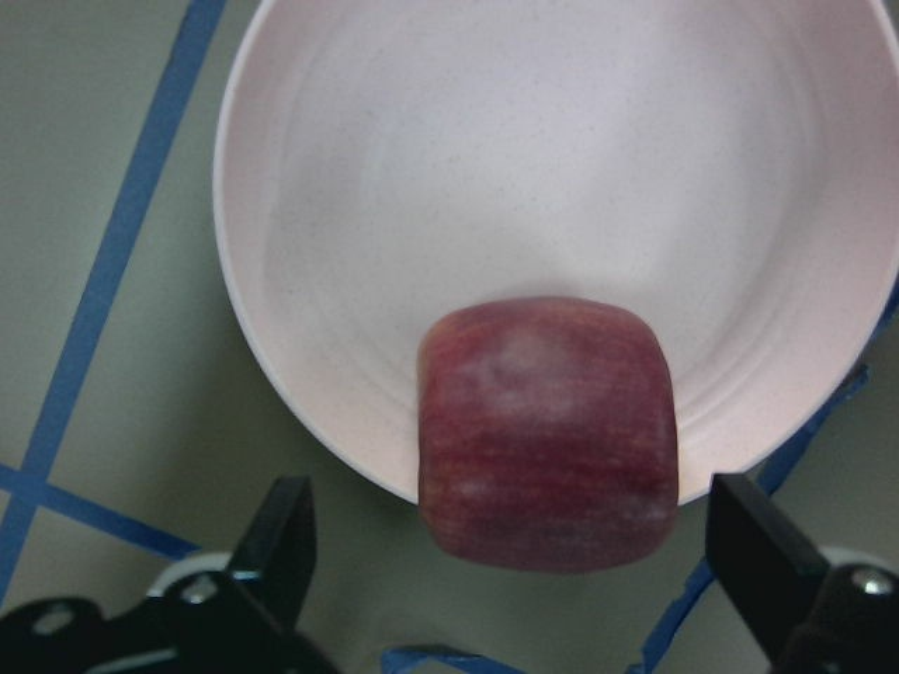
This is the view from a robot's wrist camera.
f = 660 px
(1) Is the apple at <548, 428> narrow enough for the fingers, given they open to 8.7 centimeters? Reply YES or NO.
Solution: YES.
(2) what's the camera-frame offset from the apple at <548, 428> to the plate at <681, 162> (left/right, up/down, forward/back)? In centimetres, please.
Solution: right: 4.8, up: 7.5, forward: 5.3
